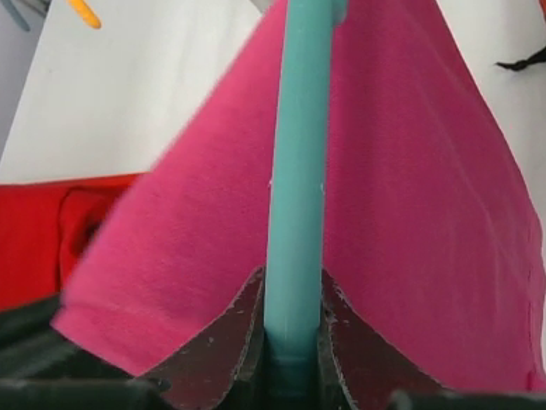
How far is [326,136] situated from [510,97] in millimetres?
435

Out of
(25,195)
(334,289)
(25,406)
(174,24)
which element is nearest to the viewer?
(25,406)

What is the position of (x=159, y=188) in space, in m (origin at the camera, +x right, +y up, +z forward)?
(-0.033, 0.005, 0.163)

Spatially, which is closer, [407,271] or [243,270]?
[243,270]

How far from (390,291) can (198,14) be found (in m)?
0.665

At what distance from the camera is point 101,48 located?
861 millimetres

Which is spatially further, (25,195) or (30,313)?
(25,195)

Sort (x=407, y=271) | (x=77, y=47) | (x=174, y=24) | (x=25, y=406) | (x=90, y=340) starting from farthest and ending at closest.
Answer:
(x=77, y=47)
(x=174, y=24)
(x=407, y=271)
(x=90, y=340)
(x=25, y=406)

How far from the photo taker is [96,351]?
15.0 centimetres

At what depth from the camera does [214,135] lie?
0.170m

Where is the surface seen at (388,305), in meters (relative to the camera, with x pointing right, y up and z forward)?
(0.039, -0.034, 0.182)

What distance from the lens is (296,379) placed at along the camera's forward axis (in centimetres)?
9.8

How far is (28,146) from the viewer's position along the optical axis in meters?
0.873

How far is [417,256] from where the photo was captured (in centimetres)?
19.5

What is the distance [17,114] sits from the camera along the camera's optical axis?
0.923 metres

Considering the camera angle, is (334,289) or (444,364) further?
(444,364)

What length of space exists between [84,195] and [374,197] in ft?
1.563

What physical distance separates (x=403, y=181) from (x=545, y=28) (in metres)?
0.391

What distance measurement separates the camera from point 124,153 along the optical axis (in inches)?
29.43

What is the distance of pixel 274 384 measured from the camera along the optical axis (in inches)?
3.86

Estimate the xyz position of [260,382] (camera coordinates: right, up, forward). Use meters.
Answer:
(-0.002, -0.030, 0.093)

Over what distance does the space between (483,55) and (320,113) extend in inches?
18.23

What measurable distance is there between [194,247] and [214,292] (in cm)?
1.4
